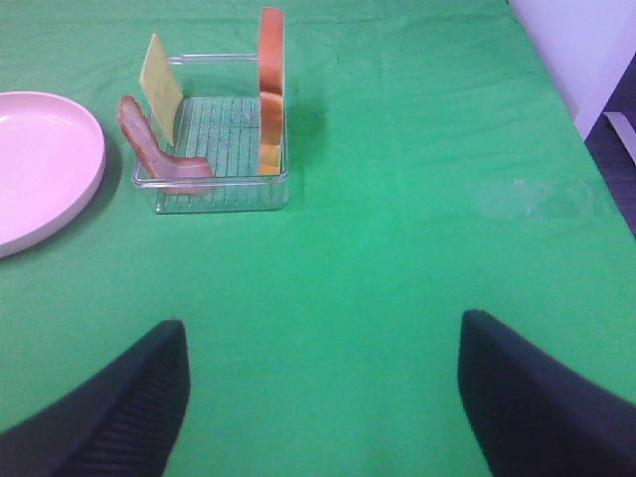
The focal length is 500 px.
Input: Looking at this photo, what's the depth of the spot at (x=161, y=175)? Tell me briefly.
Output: Maybe 46.0 cm.
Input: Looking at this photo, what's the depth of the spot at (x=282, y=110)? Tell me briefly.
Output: Maybe 42.6 cm.
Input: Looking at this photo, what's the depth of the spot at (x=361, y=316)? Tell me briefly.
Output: Maybe 39.2 cm.
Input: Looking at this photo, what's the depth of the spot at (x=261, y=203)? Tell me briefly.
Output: Maybe 46.1 cm.
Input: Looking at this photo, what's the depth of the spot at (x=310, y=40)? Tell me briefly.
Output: Maybe 64.7 cm.
